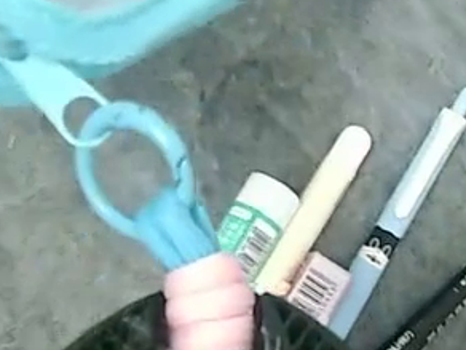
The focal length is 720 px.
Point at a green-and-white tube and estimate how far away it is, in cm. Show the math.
Position in the image: (256, 222)
Opposite edges: (228, 208), (277, 238)
Size in pixels = sqrt((277 - 228)**2 + (238 - 208)**2) = 57 px
True size ~ 1.9 cm
Depth = focal length * true size / size in pixels = 720 * 1.9 / 57 = 24.0 cm
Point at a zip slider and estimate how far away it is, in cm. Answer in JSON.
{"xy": [32, 63], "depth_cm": 14.9}
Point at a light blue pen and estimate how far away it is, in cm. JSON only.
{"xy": [407, 198], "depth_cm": 25.7}
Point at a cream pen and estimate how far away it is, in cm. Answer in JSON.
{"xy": [313, 198], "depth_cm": 24.7}
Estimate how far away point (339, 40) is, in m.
0.265
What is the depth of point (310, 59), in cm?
26.2
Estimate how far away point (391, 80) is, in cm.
26.9
